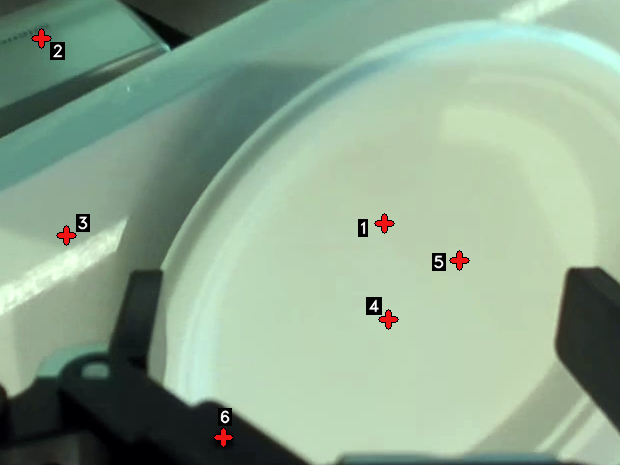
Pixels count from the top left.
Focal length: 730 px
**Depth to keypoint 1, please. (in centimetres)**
25.9 centimeters

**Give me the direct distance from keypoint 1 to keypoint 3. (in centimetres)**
10.9 centimeters

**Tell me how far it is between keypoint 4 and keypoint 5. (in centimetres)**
3.5 centimeters

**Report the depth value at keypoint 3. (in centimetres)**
20.8 centimeters

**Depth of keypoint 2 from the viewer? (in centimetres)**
26.3 centimeters

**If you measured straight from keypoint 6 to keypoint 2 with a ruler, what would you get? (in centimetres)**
21.6 centimeters

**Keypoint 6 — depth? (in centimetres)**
9.2 centimeters

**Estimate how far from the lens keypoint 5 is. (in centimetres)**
28.4 centimeters

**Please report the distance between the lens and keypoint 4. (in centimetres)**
28.0 centimeters

